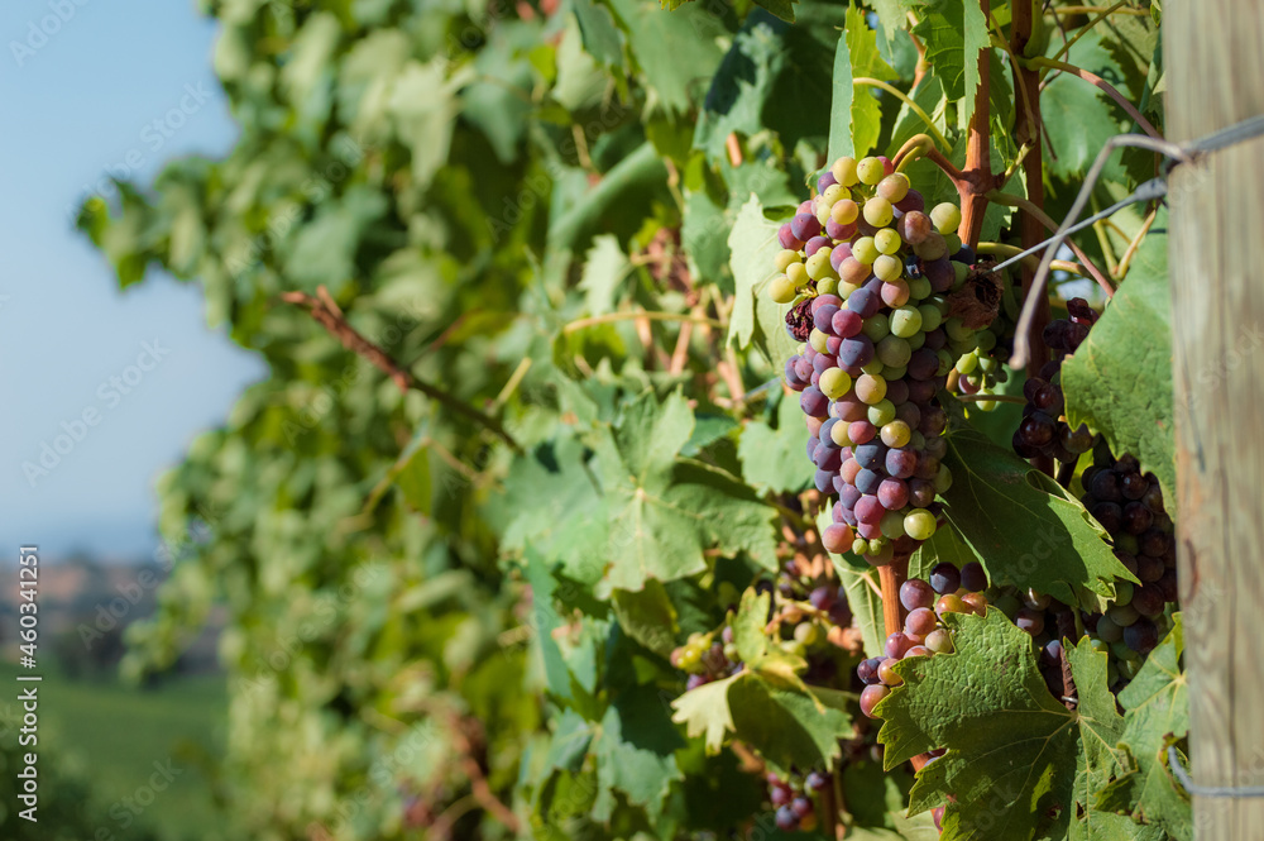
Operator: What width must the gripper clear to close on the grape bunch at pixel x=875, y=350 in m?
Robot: about 0.085 m
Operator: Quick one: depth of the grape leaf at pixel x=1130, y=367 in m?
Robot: about 0.609 m
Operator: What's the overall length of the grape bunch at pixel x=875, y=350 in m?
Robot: about 0.179 m
